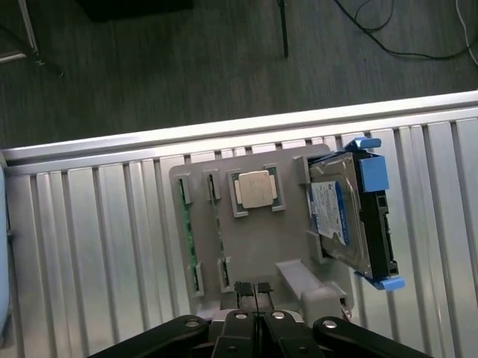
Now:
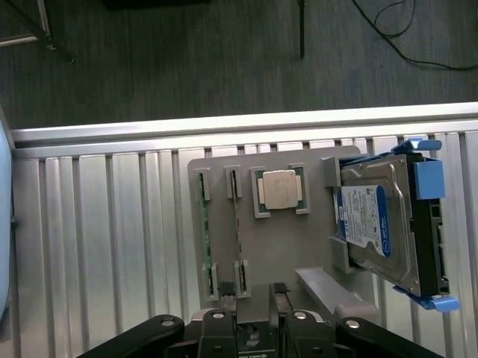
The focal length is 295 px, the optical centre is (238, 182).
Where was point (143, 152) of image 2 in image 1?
[127, 162]
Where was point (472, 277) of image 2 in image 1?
[442, 260]
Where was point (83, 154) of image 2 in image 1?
[71, 168]
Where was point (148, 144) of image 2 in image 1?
[131, 154]
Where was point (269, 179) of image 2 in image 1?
[245, 180]
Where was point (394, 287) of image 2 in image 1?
[355, 272]
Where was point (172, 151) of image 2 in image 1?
[154, 159]
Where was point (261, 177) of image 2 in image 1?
[237, 178]
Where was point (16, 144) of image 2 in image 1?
[8, 162]
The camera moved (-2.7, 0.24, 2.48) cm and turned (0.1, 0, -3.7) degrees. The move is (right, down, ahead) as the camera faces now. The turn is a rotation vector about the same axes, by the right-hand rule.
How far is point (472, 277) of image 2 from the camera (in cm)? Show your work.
Match in image 1: (442, 260)
Lens distortion: small
Without the rotation = (442, 260) rotated by (-0.1, 0, 3.7) degrees = (437, 274)
Disparity in x = 437 − 472 = -35 px
Pixels from centre = 437 − 238 = 199 px
Depth = (focal length × move right − pixels from centre × move ahead) / disparity = (295 × (-2.7) − 199 × 2.48) / (-35) = (-796.5 − 493.52) / (-35) = -1290.02 / (-35) = 36.9 cm
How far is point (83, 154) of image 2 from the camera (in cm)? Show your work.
Match in image 1: (71, 168)
Lens distortion: small
Without the rotation = (71, 168) rotated by (-0.1, 0, 3.7) degrees = (72, 158)
Disparity in x = 72 − 83 = -11 px
Pixels from centre = 72 − 238 = -166 px
Depth = (focal length × move right − pixels from centre × move ahead) / disparity = (295 × (-2.7) − (-166) × 2.48) / (-11) = (-796.5 − (-411.68)) / (-11) = -384.82 / (-11) = 35.0 cm
